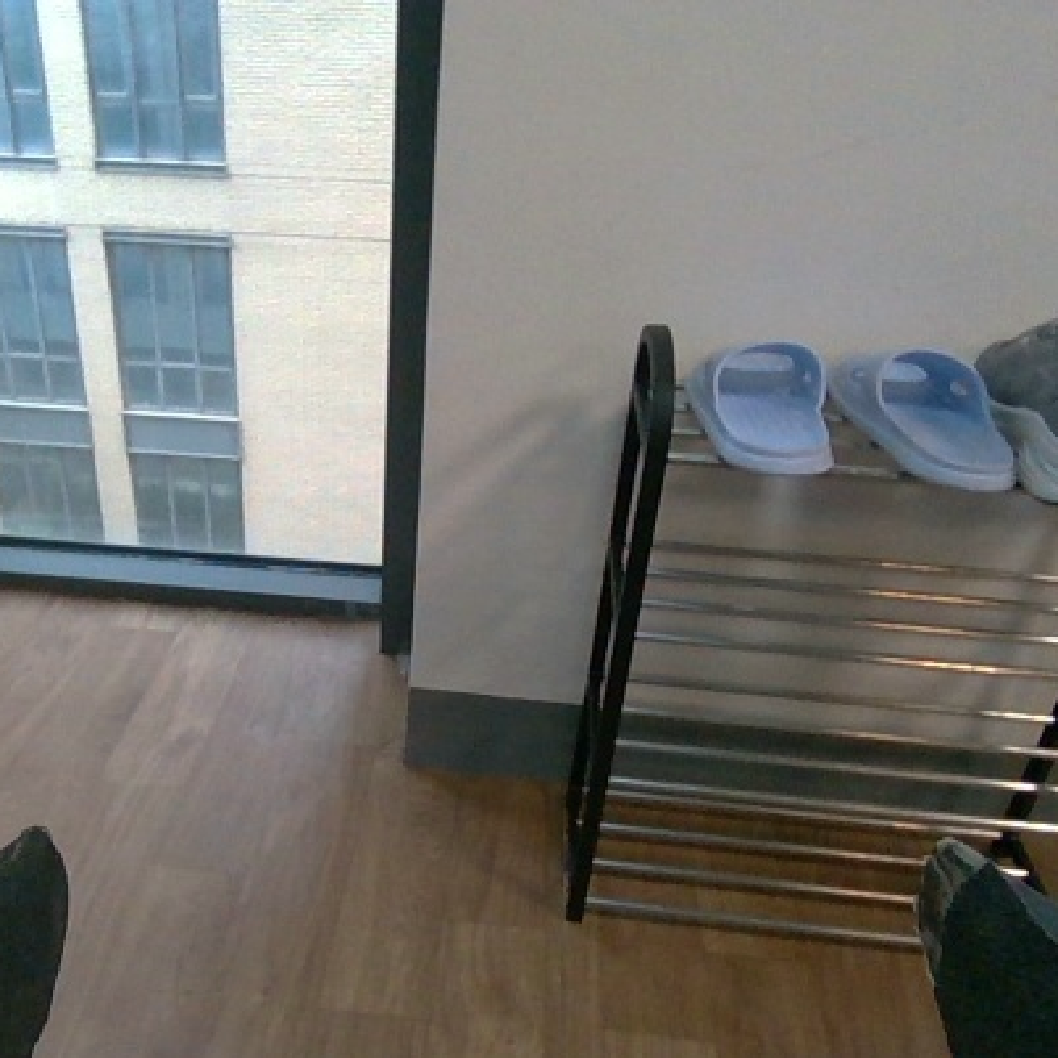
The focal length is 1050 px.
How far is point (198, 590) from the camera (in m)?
1.526
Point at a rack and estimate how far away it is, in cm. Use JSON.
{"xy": [1011, 756], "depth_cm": 108.4}
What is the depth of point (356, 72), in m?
1.243
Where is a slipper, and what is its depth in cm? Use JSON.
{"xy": [754, 396], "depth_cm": 83.5}
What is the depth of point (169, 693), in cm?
133.3
